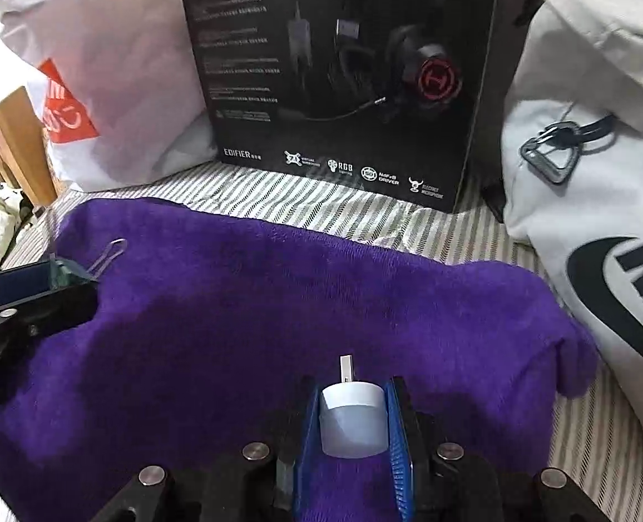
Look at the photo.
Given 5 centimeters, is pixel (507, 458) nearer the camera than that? No
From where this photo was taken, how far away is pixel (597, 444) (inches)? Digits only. 5
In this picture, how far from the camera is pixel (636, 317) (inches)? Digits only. 4
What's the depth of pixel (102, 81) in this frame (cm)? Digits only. 19
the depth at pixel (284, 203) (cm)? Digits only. 26
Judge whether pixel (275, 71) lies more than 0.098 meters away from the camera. Yes
